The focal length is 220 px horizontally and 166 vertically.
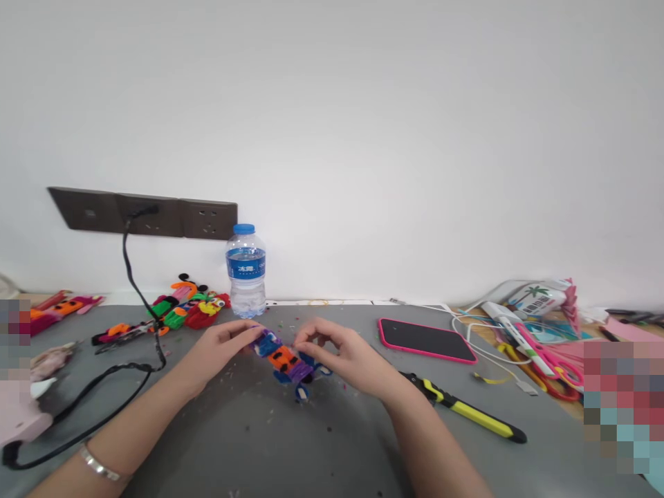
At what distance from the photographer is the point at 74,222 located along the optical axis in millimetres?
255

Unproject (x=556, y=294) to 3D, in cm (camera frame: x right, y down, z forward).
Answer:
(45.3, 12.6, 54.5)

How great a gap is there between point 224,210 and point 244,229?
4.9 centimetres

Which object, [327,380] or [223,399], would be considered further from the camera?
[327,380]

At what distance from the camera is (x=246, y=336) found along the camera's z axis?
0.241m

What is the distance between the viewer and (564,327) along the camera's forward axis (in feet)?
1.948

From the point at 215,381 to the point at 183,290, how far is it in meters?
0.210

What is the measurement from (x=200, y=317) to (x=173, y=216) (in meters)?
0.225

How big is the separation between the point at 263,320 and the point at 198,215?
0.883 ft

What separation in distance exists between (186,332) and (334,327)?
0.255 meters

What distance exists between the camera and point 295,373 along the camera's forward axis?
0.776 ft

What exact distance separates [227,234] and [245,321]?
7.02 inches

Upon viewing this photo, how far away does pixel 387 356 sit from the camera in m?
0.372

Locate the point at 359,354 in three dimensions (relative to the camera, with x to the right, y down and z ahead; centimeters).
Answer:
(2.7, 15.3, 24.5)

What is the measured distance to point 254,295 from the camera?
1.177ft

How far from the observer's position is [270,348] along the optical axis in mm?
242

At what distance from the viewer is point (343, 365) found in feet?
0.780

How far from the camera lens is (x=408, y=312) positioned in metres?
0.502

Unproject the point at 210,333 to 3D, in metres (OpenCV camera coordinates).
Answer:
(-0.152, 0.140, 0.245)
